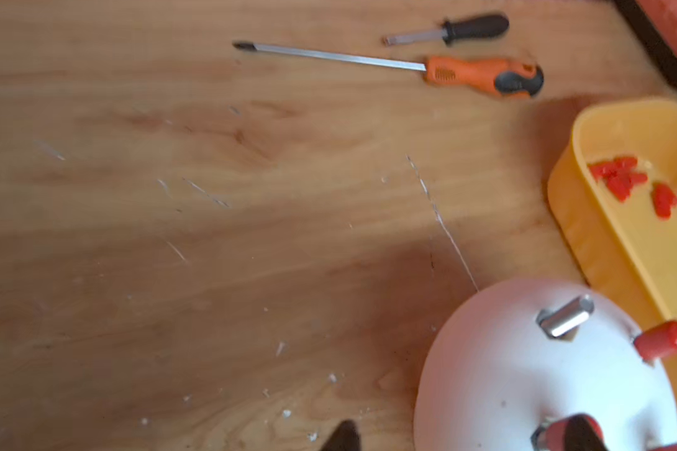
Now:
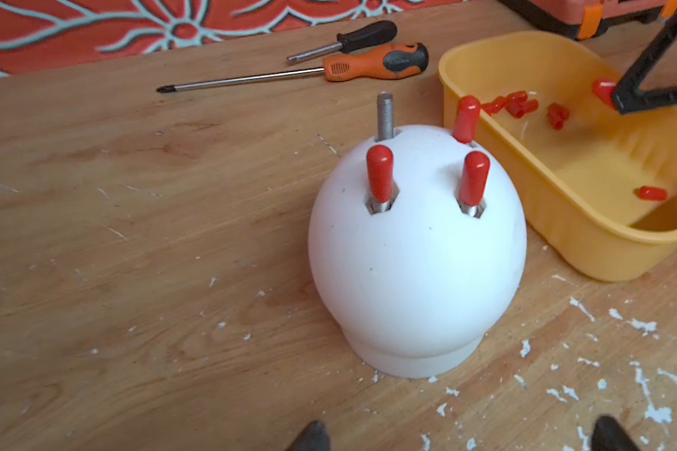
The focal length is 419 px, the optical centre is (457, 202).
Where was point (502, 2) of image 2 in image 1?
[619, 10]
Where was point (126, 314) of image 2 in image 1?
[181, 374]
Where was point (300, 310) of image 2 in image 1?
[372, 412]
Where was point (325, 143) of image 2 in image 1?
[416, 172]
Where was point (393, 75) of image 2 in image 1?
[499, 95]
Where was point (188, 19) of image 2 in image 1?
out of view
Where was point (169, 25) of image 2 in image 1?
out of view
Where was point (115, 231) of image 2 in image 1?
[174, 248]
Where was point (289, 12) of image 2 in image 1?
out of view
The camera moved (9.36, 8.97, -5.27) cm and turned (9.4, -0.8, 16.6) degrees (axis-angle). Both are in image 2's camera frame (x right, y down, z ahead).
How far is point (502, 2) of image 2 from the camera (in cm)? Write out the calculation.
Same point in image 1: (619, 10)
Lens distortion: small, but non-square pixels can throw off triangulation
Depth by eye ~ 63.2 cm
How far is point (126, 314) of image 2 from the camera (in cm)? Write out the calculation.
Same point in image 1: (181, 374)
Lens distortion: small, but non-square pixels can throw off triangulation
Depth by eye ~ 24.9 cm
